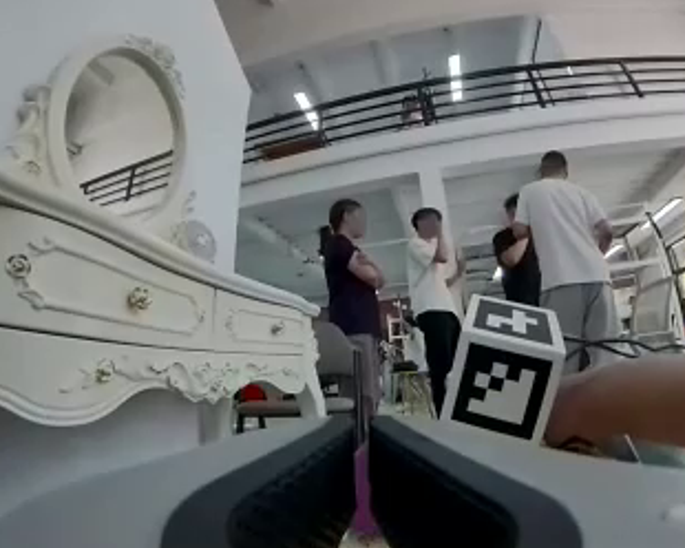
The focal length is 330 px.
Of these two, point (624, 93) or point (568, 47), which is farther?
point (568, 47)

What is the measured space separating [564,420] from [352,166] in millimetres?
3391

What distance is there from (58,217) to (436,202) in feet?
10.009

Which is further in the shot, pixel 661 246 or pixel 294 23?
pixel 294 23

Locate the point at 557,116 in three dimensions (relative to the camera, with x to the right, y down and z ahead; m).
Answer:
(2.145, -1.570, 2.741)

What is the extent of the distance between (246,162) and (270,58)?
5.538 ft

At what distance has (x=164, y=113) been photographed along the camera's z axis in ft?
3.456

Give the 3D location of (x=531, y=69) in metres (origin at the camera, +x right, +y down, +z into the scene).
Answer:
(2.163, -2.353, 3.105)

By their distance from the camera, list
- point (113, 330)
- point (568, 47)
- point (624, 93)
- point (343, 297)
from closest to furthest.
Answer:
point (113, 330) → point (343, 297) → point (624, 93) → point (568, 47)

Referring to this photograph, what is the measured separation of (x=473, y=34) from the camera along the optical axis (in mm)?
3866

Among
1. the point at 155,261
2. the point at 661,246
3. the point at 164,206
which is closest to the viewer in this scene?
the point at 155,261

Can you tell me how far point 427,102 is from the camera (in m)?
3.437

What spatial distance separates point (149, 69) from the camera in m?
0.948

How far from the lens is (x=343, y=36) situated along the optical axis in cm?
395.6

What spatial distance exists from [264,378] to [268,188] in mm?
3230

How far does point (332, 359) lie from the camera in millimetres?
1517

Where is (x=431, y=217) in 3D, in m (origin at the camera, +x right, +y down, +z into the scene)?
(0.744, -0.469, 2.687)

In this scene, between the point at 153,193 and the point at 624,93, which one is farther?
the point at 624,93

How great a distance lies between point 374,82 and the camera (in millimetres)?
4791

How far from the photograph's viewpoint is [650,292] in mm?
1588

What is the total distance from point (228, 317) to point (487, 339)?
1.845ft

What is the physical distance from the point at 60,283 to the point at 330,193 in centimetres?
331.4

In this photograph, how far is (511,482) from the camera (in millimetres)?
60
